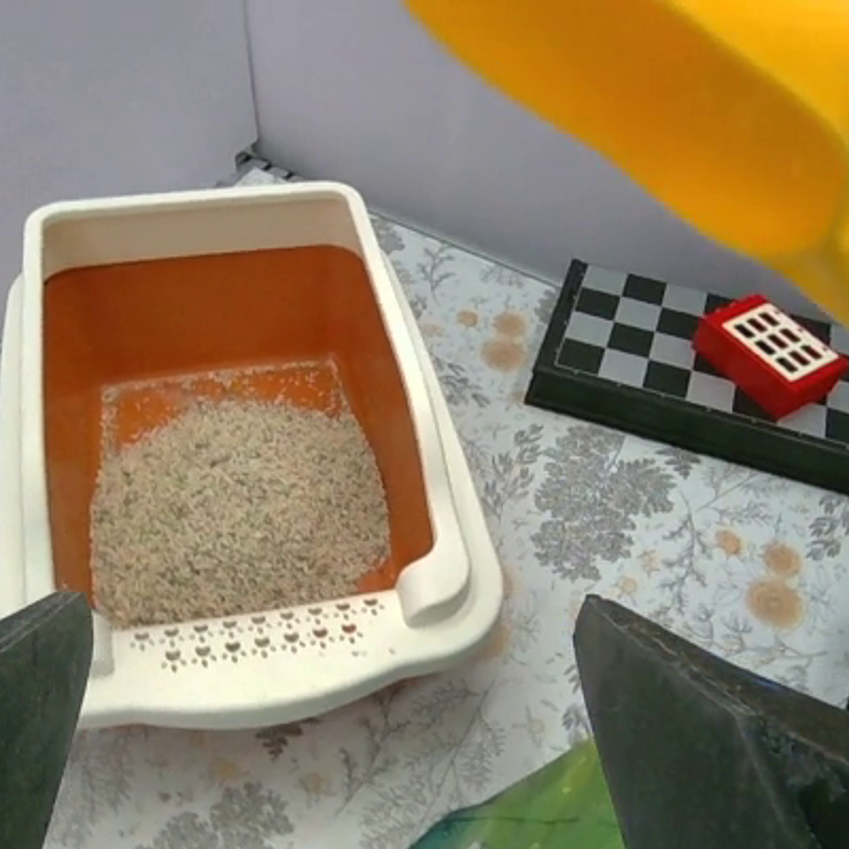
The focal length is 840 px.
which way to nudge the arm for the yellow scoop at pixel [737, 109], left or right Answer: Right
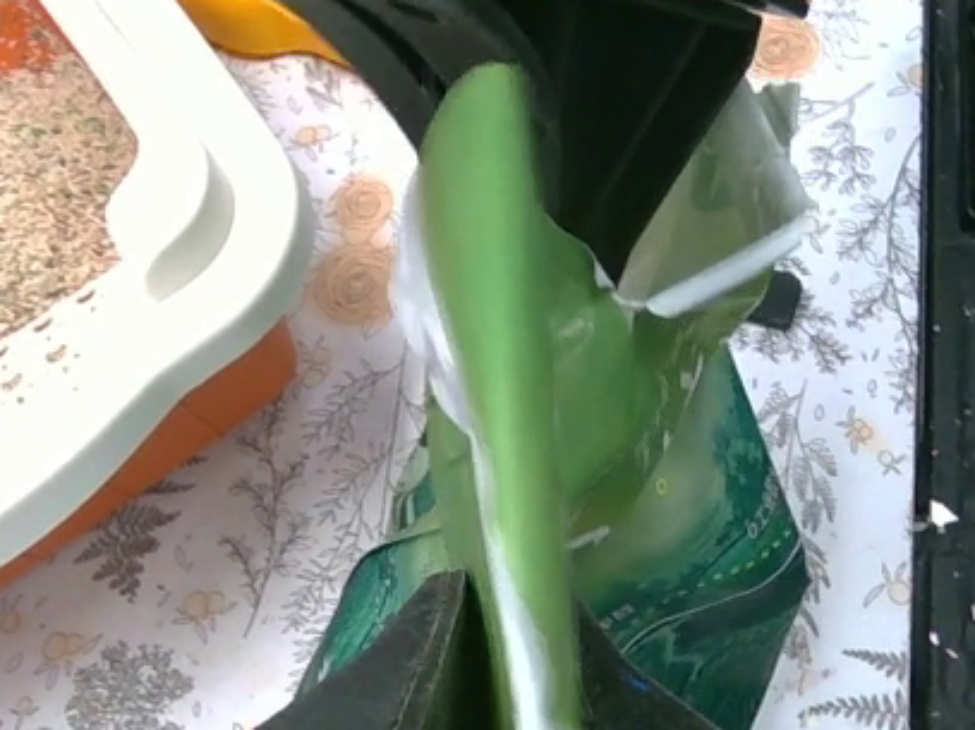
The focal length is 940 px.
which way to nudge the arm for the yellow scoop at pixel [235, 15], left or right Answer: Left
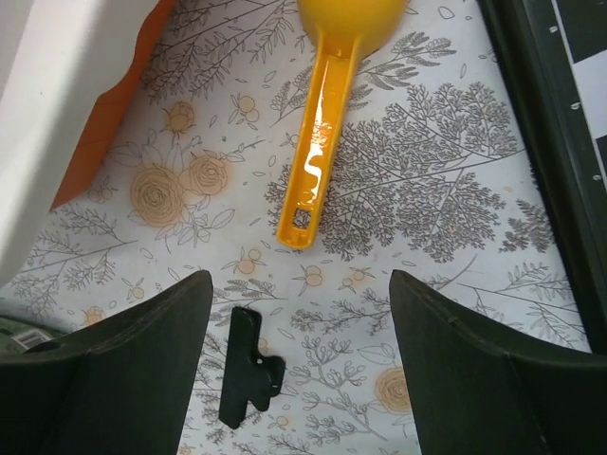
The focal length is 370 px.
which way to nudge the arm for the yellow scoop at pixel [346, 30], left or right Answer: Right
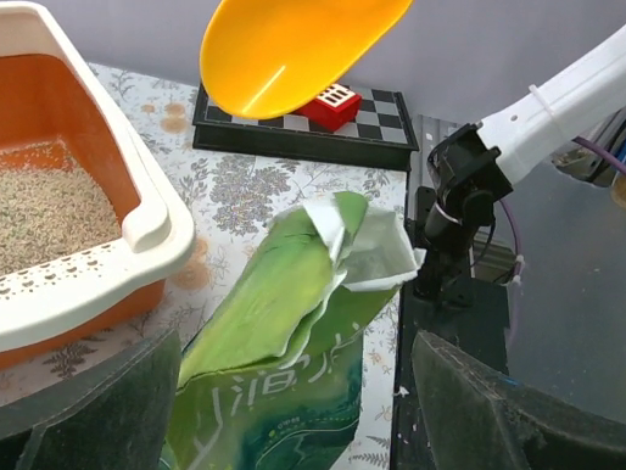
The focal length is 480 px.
which way to nudge the arm for the bag at pixel [266, 410], left or right Answer: Left
